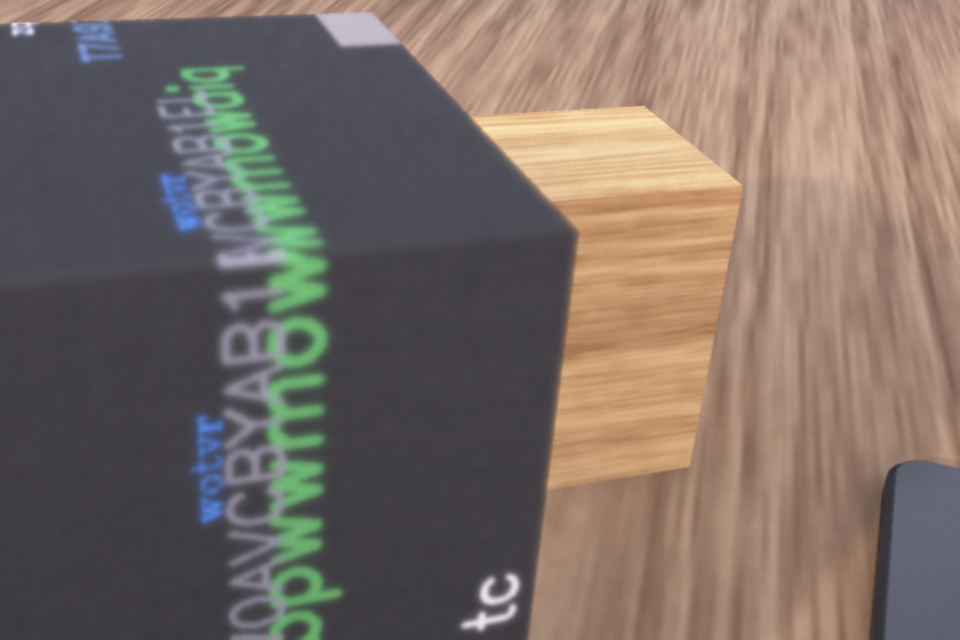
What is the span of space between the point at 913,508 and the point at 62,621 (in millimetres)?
219

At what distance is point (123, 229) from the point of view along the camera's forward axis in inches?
4.98

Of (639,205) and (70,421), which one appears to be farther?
(639,205)

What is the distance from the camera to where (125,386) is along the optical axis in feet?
0.413

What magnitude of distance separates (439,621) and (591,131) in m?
0.173

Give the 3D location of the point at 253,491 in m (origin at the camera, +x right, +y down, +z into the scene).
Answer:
(-0.024, 0.018, 0.137)

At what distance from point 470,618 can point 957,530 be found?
17.5 cm

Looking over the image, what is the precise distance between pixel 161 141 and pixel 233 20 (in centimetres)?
4.7

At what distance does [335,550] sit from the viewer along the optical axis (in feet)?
0.477

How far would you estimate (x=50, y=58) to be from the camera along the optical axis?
0.549 feet

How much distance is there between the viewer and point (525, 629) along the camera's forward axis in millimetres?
163

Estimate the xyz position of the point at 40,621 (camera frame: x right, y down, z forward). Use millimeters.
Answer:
(-46, 32, 136)

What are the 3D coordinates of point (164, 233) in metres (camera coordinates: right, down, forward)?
(-0.031, -0.008, 0.126)

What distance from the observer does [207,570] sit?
14.1cm

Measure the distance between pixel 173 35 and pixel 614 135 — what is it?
5.76 inches

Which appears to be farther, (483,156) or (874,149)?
(874,149)

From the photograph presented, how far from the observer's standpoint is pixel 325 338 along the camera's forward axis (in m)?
0.131

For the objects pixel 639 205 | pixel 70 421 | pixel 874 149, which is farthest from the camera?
pixel 874 149

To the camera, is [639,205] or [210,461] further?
[639,205]

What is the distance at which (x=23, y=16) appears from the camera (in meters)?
0.593

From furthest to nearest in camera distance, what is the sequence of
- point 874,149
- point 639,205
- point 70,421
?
1. point 874,149
2. point 639,205
3. point 70,421

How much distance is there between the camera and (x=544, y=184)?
27.7cm

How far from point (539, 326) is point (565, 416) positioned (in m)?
0.162
